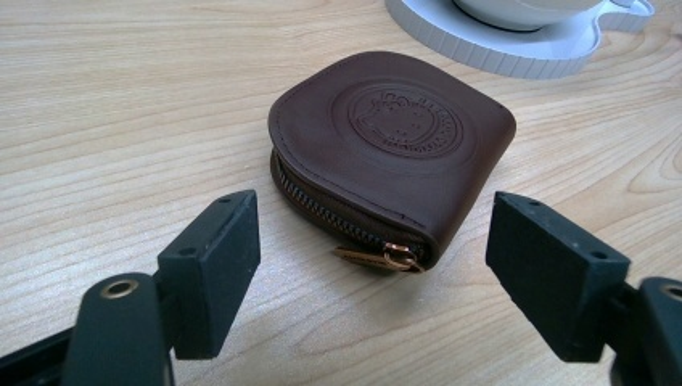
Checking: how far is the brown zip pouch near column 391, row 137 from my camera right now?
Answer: approx. 13.8cm
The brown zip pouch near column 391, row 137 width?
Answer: approx. 8.5cm
